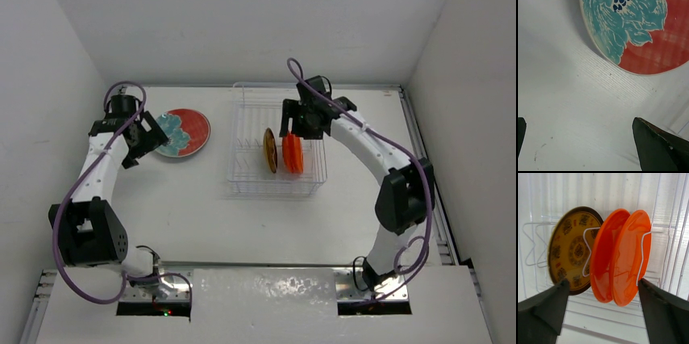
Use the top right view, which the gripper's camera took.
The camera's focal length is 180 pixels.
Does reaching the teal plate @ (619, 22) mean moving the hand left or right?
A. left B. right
B
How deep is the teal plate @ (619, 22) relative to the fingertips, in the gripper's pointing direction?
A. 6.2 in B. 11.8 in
A
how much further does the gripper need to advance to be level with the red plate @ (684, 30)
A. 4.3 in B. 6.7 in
B
